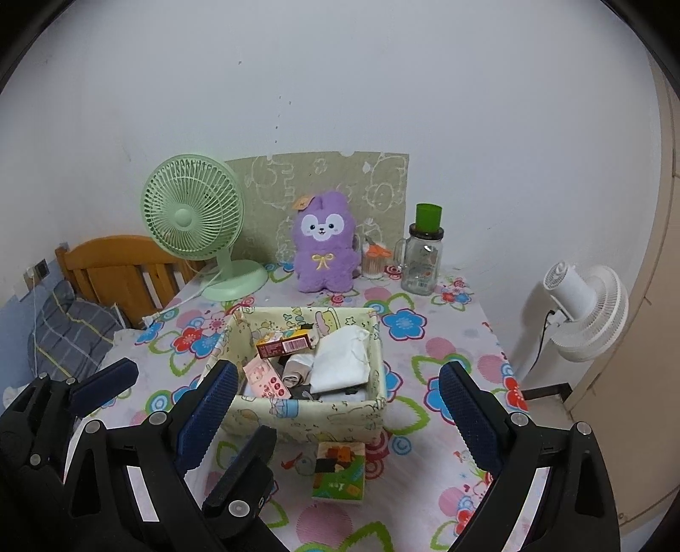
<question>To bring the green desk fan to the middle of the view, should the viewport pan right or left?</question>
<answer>Left</answer>
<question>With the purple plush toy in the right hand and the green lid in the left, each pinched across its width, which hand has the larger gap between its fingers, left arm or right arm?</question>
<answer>Right arm</answer>
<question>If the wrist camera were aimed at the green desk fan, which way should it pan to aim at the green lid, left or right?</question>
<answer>Right</answer>
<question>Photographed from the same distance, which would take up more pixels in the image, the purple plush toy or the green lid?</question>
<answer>The purple plush toy</answer>
